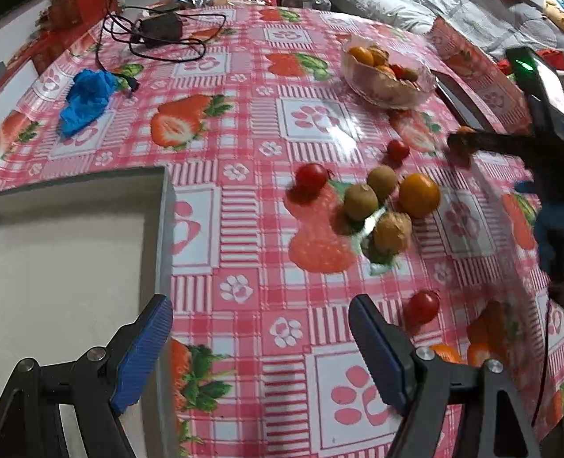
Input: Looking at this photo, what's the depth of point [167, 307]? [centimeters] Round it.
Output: Its depth is about 10 centimeters.
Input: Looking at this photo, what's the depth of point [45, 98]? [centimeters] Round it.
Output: Its depth is about 23 centimeters.
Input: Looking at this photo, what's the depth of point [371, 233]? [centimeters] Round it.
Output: Its depth is about 19 centimeters.
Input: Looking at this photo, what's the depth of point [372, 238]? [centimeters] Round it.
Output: Its depth is about 19 centimeters.
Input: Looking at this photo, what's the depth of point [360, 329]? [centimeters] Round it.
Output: Its depth is about 10 centimeters.
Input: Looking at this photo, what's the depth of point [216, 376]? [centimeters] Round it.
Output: Its depth is about 13 centimeters.
